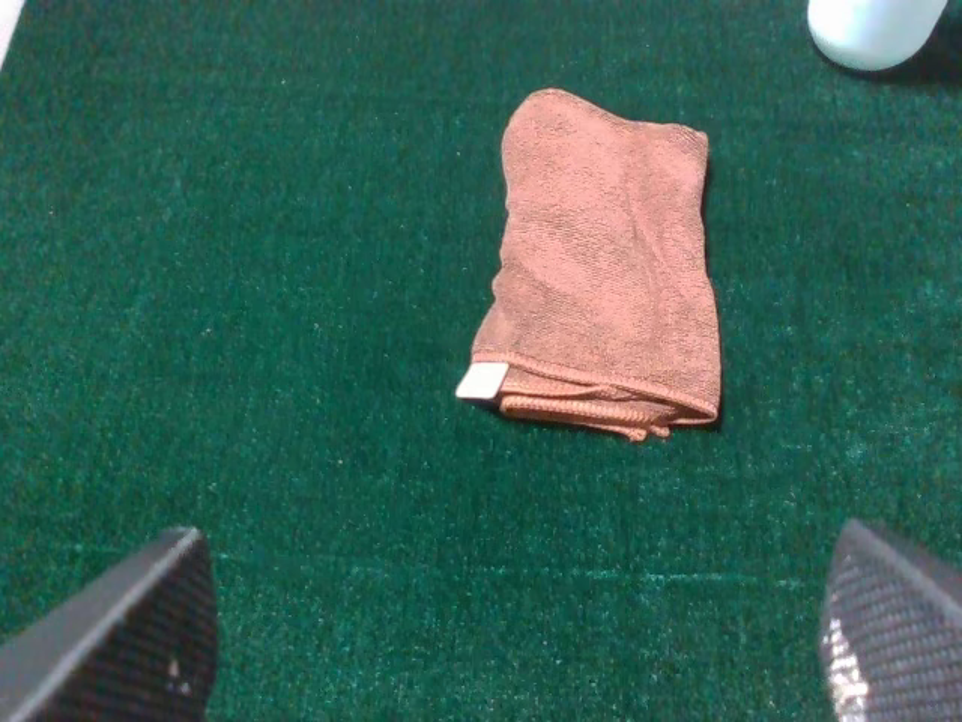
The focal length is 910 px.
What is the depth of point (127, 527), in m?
0.397
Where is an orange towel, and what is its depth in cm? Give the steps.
Location: (603, 322)
Opposite edges: (502, 251), (708, 281)
Span in pixels = sqrt((708 - 502)**2 + (281 - 251)**2) = 208 px
True span ~ 10.4 cm
Distance from the camera = focal length * true span / span in pixels = 910 * 10.4 / 208 = 45.5 cm
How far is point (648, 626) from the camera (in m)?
0.372
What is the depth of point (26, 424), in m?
0.424
